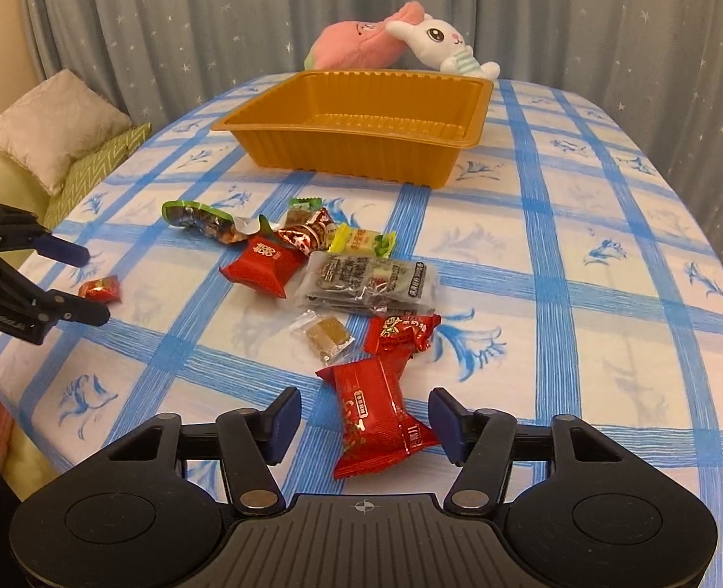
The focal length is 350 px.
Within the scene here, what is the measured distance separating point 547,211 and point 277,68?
31.98 inches

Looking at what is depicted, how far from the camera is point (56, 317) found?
0.170m

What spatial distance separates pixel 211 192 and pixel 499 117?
40.4 centimetres

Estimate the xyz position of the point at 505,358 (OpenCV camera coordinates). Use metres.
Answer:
(0.082, 0.036, 0.192)

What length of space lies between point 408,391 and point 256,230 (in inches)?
6.13

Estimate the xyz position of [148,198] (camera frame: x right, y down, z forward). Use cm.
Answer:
(-25.3, -11.6, 36.4)

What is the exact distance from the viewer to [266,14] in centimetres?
68.2

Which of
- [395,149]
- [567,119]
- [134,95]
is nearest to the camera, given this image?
[395,149]

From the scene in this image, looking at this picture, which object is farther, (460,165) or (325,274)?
(460,165)

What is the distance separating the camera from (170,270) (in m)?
0.268

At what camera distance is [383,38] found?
50.0cm

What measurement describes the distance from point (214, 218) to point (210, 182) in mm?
132

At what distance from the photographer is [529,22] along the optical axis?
53.1 centimetres

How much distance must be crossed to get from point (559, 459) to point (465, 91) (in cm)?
43.6

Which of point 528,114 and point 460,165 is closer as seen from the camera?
point 460,165

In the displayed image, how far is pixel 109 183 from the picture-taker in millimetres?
415

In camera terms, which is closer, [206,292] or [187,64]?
[206,292]

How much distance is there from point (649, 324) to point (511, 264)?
0.379ft

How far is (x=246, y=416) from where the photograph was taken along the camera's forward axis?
9.0 cm

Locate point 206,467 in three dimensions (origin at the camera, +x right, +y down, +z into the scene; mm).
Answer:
(-79, 87, 156)

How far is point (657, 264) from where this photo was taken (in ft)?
0.774

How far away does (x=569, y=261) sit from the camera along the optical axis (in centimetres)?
24.4

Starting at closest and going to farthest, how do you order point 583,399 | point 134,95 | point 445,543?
point 445,543 → point 583,399 → point 134,95
